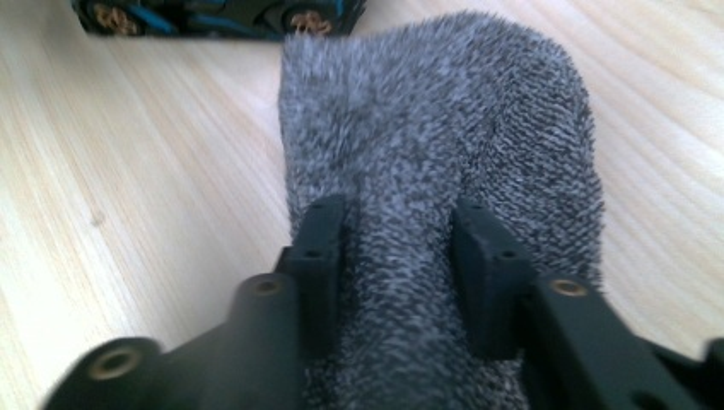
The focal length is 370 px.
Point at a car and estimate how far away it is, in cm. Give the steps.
Pixel: (251, 19)
Edge pixels: (79, 19), (357, 19)
Span in the image = 357 - 79 = 278 px
Physical span ≈ 12.5 cm
Distance = focal length · physical span / span in the image = 370 · 12.5 / 278 = 16.6 cm
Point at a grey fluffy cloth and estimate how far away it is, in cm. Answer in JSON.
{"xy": [436, 115], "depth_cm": 10.0}
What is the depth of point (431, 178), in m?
0.09
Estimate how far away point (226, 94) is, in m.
0.16
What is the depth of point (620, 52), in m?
0.15
